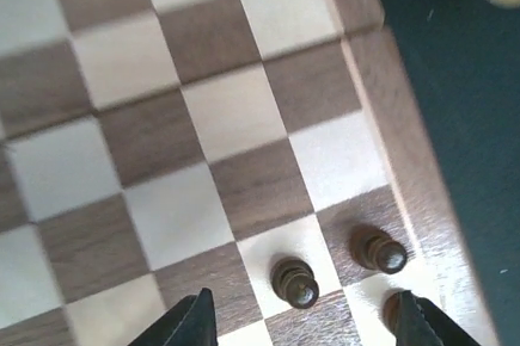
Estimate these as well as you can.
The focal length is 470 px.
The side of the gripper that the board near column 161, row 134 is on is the left.
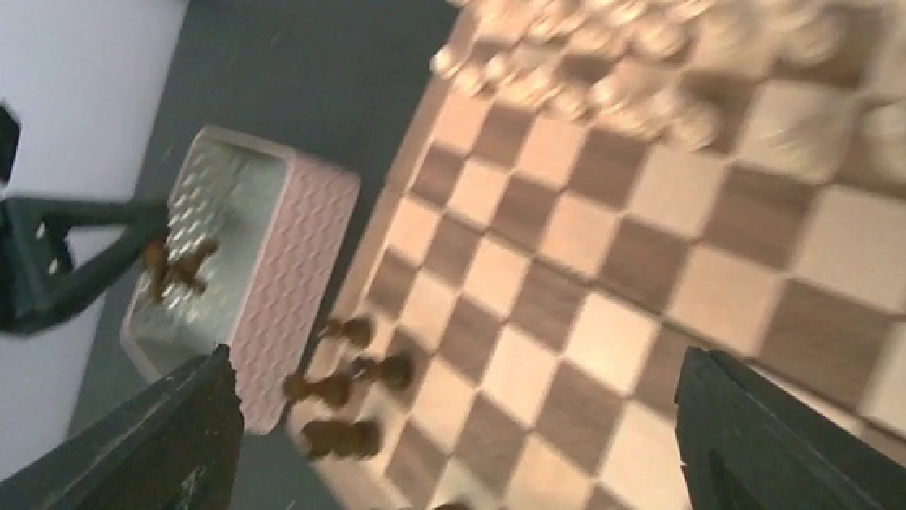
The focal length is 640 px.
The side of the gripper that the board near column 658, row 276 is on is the right.
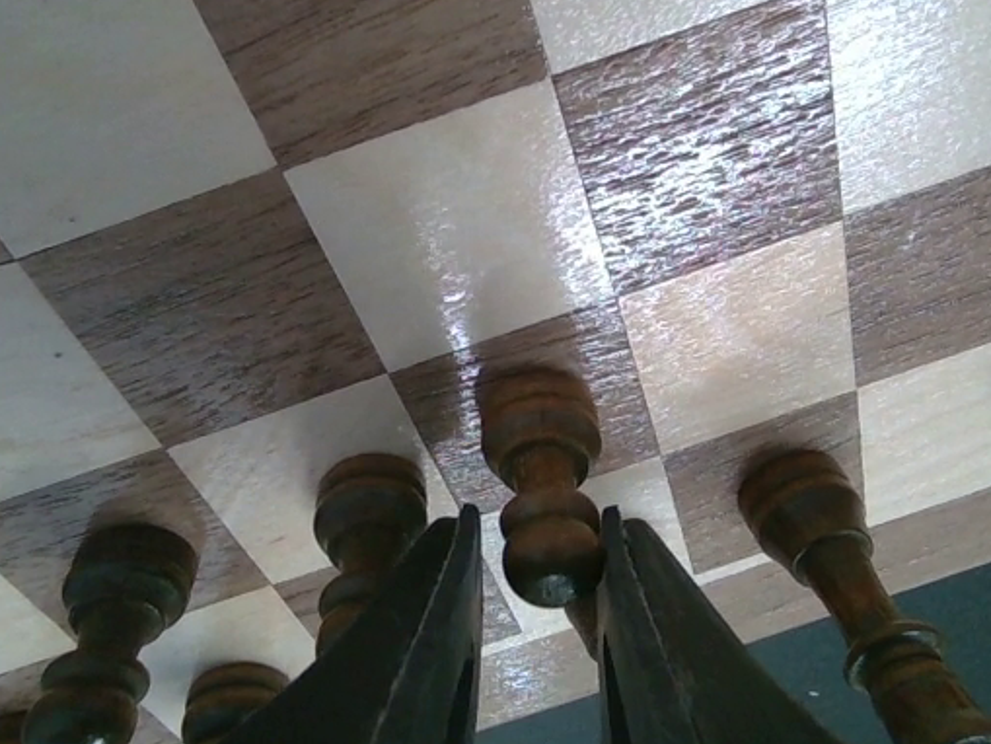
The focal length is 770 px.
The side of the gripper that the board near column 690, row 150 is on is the right.
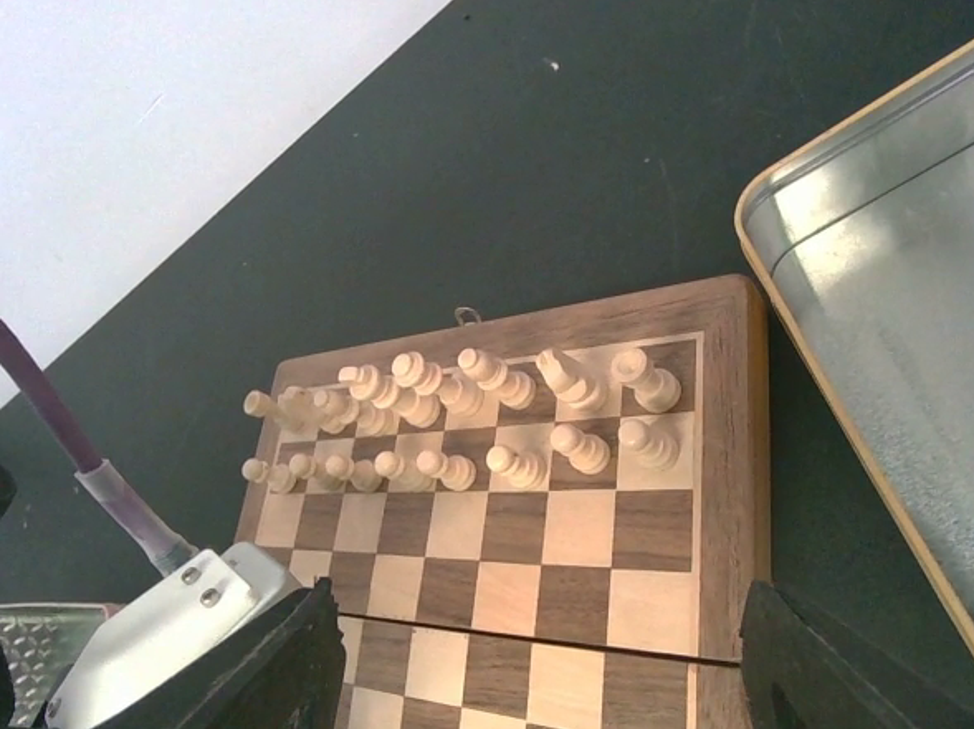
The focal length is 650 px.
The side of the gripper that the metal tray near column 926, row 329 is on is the right.
